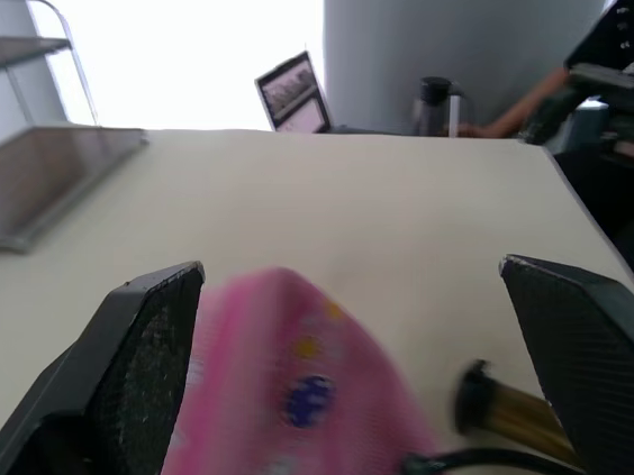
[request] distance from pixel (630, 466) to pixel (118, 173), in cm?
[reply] Pixel (118, 173) lies at a distance from pixel (630, 466) of about 60.6 cm.
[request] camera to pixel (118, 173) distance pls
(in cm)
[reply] From where the picture was taken, pixel (118, 173) is about 57.5 cm away.
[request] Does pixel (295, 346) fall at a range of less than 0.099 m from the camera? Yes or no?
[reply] no
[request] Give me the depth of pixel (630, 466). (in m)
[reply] Measured from the camera, pixel (630, 466) is 0.064 m away.
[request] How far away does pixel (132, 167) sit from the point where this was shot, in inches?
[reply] In this image, the depth of pixel (132, 167) is roughly 23.1 in.
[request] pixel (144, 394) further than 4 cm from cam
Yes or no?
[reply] yes
